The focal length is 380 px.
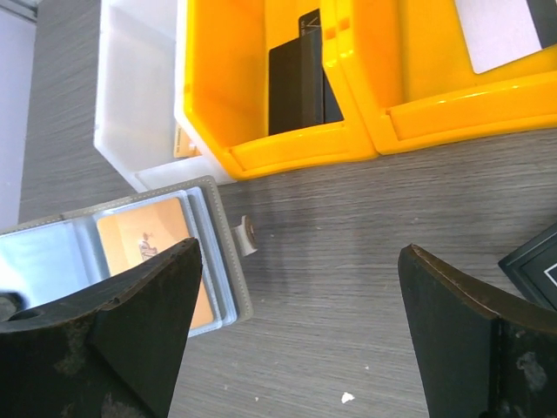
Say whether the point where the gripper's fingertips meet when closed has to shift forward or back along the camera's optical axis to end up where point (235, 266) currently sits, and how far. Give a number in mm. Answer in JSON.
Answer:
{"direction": "forward", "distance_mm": 104}

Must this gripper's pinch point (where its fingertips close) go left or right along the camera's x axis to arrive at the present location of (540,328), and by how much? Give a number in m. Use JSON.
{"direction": "right", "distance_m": 0.038}

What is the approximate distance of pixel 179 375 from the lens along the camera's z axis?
361mm

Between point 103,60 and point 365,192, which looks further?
point 103,60

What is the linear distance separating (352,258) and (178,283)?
16.2 centimetres

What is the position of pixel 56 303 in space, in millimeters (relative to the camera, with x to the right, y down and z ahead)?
(-52, 22, 91)

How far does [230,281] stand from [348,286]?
0.082m

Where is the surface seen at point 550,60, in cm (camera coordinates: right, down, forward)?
(15.1, -8.3, 19.6)

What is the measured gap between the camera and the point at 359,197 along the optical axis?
0.265 metres

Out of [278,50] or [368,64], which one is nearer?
[368,64]

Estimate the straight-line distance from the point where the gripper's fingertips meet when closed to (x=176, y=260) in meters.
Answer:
0.048

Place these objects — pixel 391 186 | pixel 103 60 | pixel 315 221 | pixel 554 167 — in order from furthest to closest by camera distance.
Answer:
pixel 103 60 → pixel 315 221 → pixel 391 186 → pixel 554 167

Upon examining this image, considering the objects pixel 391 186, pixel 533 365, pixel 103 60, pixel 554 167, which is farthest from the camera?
pixel 103 60

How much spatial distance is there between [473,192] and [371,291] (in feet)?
0.302

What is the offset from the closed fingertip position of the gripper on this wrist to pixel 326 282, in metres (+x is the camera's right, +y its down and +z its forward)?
(0.027, 0.037, 0.125)

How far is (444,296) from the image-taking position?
0.098 metres

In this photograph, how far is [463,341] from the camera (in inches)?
3.42

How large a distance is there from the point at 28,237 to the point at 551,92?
0.302 meters

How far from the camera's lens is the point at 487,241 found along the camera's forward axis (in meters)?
0.210

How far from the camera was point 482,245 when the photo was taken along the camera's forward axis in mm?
212

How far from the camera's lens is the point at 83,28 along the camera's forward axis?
555 millimetres

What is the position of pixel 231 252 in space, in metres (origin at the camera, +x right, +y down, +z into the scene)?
(-0.031, 0.029, 0.253)

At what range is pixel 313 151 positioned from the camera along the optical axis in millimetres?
250

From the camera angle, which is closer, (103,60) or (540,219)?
(540,219)

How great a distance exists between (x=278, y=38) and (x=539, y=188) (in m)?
0.231

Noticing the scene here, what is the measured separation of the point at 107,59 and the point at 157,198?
0.173m

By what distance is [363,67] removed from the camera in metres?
0.193
